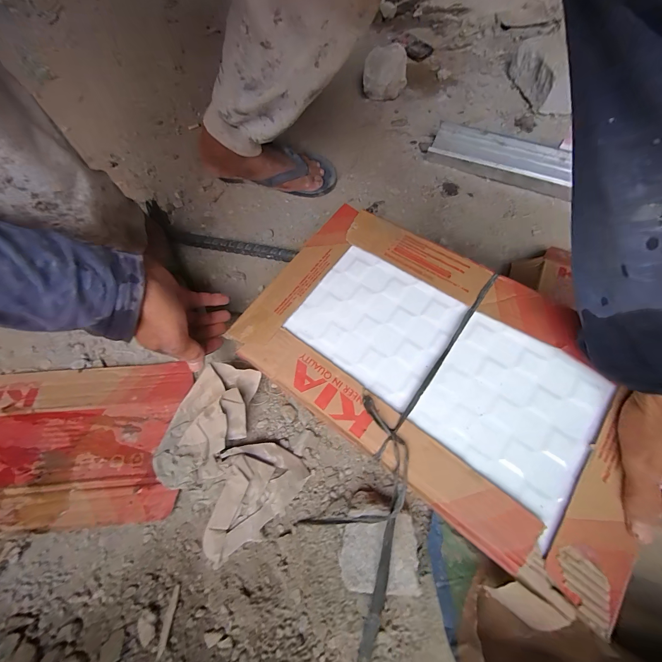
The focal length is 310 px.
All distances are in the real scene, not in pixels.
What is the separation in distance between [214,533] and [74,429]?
0.24 meters

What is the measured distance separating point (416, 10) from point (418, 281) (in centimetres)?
116.7

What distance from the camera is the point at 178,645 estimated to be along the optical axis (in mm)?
334

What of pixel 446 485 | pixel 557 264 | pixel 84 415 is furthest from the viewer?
pixel 557 264

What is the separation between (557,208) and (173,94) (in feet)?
3.09

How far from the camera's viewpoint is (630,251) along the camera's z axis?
0.21m

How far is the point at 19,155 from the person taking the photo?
0.786 feet

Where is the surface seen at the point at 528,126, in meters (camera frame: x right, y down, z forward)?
(0.454, -0.467, 0.711)

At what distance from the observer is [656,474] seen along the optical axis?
265mm

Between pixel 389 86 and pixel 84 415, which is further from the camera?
pixel 389 86

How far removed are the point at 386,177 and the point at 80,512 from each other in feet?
2.38

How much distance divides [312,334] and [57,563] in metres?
0.40

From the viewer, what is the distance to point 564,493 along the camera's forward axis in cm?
29.2

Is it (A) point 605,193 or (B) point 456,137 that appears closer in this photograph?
(A) point 605,193

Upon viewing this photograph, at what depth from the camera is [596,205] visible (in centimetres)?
21.6

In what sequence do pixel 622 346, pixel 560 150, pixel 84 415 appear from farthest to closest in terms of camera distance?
1. pixel 560 150
2. pixel 84 415
3. pixel 622 346

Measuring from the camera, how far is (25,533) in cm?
37.7

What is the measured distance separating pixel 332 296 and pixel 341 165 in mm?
409

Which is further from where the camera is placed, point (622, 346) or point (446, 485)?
point (446, 485)

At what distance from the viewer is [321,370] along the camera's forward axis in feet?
1.18

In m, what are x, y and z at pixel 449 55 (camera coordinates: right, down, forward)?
(0.338, -0.783, 0.885)

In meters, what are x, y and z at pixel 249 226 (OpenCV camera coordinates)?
(-0.152, -0.194, 0.586)

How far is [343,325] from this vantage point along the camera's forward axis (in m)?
0.38
